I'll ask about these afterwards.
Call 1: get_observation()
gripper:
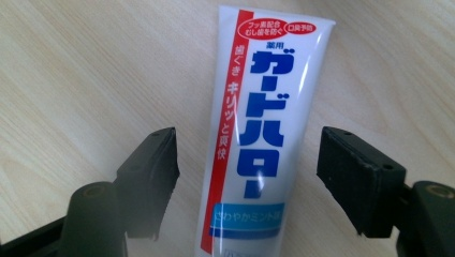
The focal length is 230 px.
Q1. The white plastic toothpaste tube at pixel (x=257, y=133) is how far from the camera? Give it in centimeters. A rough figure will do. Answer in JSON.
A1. {"estimate_cm": 10}

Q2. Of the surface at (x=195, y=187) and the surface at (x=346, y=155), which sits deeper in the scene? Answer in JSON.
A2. {"estimate": "surface at (x=195, y=187)"}

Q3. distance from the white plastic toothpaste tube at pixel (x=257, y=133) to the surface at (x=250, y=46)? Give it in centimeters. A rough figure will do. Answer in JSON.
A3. {"estimate_cm": 4}

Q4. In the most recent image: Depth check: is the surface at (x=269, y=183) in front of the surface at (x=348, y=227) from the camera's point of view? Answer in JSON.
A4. {"estimate": true}

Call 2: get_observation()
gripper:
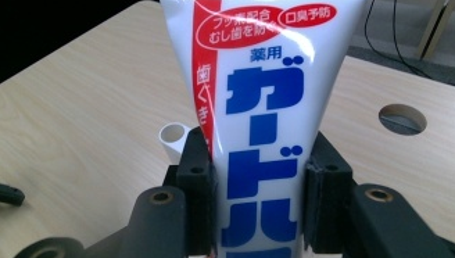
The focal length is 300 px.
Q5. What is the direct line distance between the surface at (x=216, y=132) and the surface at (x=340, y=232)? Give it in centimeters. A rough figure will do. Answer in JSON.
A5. {"estimate_cm": 4}

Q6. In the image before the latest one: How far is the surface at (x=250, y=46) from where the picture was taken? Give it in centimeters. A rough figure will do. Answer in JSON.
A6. {"estimate_cm": 11}

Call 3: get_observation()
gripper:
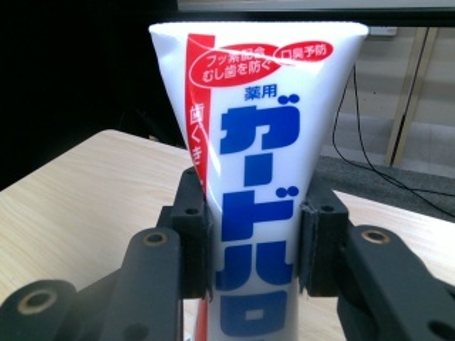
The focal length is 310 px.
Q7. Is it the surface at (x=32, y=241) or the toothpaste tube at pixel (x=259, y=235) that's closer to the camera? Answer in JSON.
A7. {"estimate": "toothpaste tube at pixel (x=259, y=235)"}

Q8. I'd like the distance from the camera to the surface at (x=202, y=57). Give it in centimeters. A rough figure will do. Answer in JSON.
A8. {"estimate_cm": 7}

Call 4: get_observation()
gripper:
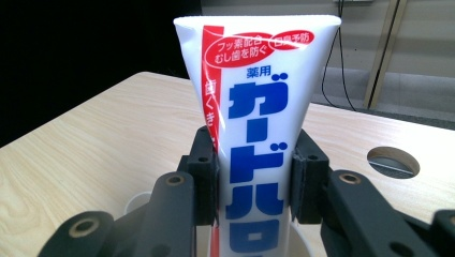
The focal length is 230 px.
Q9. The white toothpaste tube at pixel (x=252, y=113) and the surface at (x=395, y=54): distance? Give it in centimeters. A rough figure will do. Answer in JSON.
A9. {"estimate_cm": 142}

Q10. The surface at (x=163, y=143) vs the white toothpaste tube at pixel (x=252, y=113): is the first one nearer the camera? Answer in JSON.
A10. {"estimate": false}

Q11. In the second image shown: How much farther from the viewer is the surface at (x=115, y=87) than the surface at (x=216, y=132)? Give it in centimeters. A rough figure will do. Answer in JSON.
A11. {"estimate_cm": 37}

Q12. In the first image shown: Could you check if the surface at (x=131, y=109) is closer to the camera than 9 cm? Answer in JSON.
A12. {"estimate": false}

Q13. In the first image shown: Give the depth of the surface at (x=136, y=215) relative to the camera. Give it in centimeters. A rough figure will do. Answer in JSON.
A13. {"estimate_cm": 7}

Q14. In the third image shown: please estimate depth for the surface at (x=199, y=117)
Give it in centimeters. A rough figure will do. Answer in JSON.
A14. {"estimate_cm": 8}

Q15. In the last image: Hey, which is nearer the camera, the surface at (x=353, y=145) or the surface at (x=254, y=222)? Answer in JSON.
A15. {"estimate": "surface at (x=254, y=222)"}

